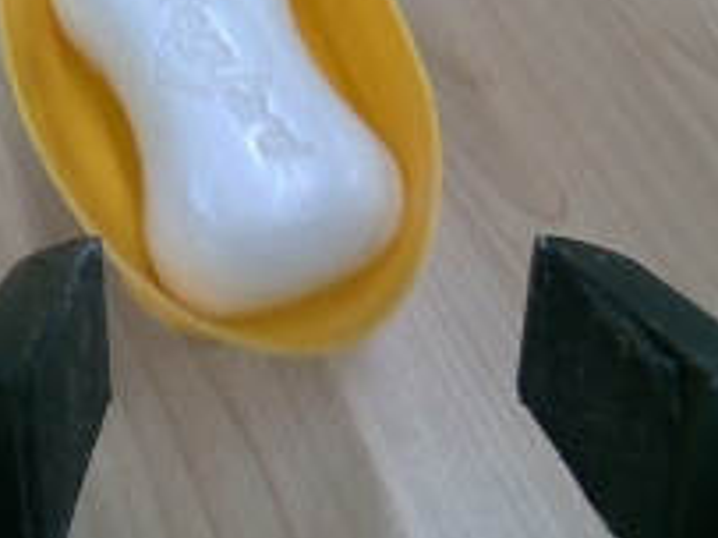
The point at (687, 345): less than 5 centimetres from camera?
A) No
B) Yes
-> A)
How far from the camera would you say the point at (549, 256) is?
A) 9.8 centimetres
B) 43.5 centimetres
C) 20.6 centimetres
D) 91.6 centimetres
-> A)
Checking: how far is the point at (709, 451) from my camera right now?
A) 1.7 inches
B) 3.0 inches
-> B)
